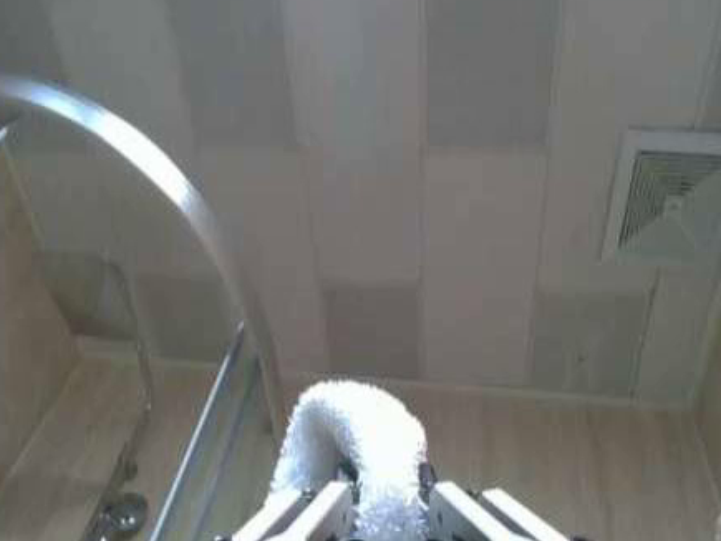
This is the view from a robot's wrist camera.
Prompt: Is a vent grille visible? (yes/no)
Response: yes

